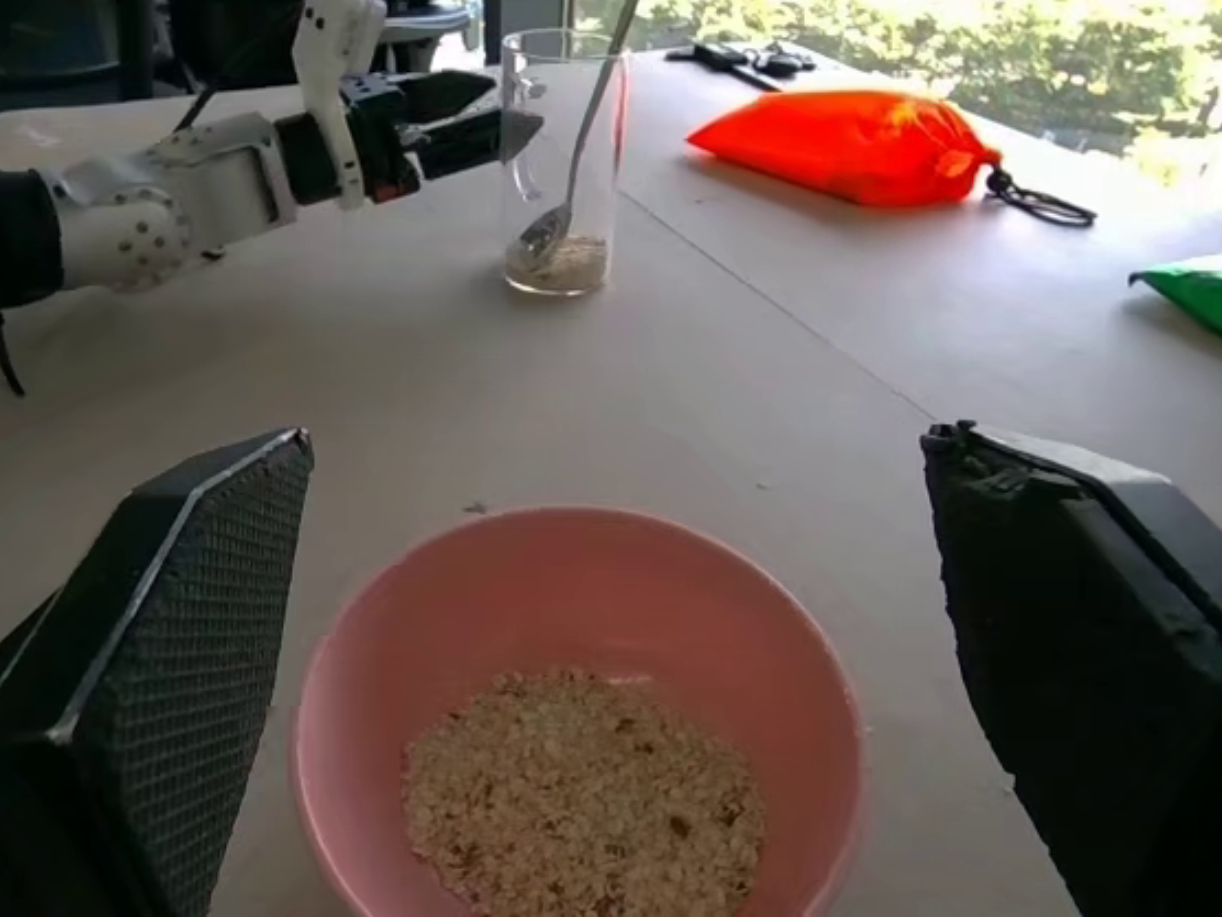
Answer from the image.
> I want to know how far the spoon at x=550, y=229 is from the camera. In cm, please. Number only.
45.8
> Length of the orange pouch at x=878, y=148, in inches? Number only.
7.7
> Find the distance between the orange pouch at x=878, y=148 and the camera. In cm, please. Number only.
58.2
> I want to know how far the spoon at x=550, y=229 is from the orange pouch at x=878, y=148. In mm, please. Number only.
264
